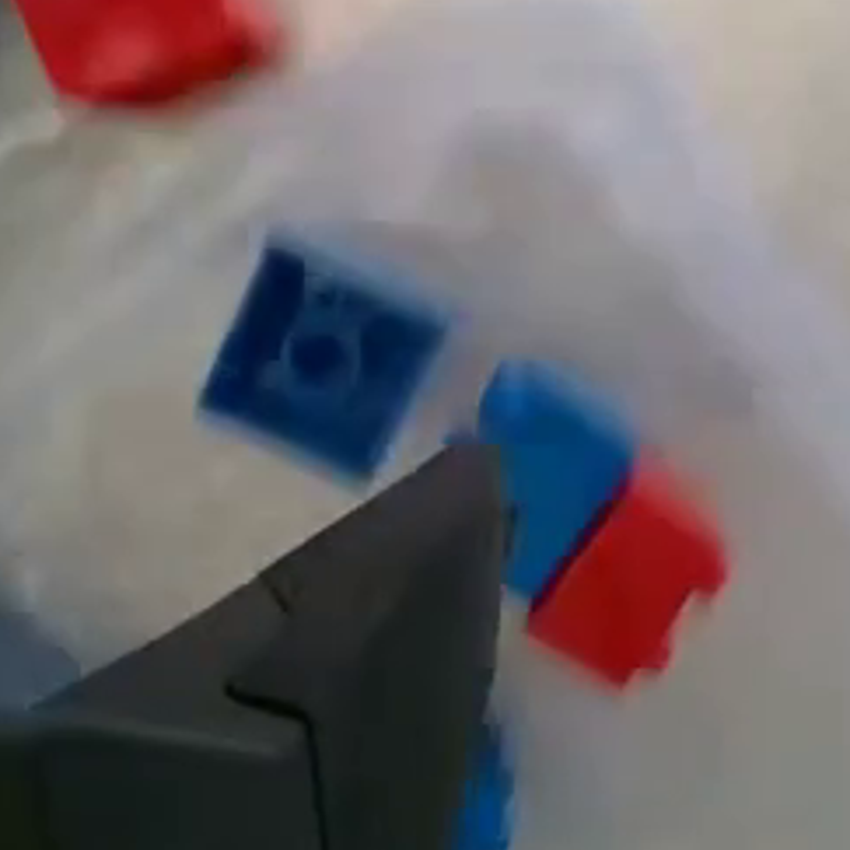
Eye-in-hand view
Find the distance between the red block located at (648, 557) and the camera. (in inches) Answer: 7.2 in.
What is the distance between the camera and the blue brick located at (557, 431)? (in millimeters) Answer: 181 mm, roughly.
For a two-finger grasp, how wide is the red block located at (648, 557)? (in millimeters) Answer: Best guess: 20 mm.
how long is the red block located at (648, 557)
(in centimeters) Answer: Best guess, 3.2 cm.
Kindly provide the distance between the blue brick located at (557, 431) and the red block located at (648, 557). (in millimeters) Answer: About 25 mm, straight-line.
